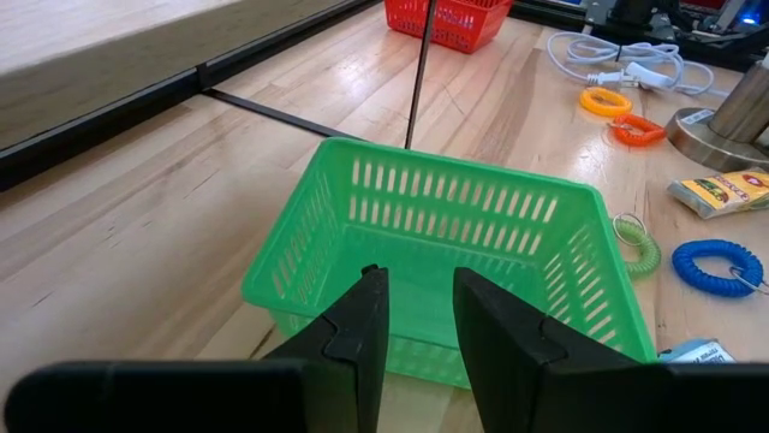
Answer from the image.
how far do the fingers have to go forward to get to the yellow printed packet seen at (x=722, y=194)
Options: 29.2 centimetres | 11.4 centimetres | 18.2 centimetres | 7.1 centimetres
18.2 centimetres
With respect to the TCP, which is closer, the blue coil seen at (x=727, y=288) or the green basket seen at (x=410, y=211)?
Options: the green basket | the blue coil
the green basket
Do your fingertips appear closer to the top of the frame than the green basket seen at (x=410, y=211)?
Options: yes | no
no
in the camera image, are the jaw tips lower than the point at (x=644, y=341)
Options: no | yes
no
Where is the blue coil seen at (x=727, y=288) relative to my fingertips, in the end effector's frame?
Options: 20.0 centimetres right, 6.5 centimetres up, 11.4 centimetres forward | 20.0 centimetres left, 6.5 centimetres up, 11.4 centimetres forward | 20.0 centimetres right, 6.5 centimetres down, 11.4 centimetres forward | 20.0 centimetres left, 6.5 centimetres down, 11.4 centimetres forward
20.0 centimetres right, 6.5 centimetres down, 11.4 centimetres forward
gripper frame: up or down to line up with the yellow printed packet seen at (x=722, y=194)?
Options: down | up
down
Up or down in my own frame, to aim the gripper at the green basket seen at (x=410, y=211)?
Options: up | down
down
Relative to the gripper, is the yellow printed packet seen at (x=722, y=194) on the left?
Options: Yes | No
No
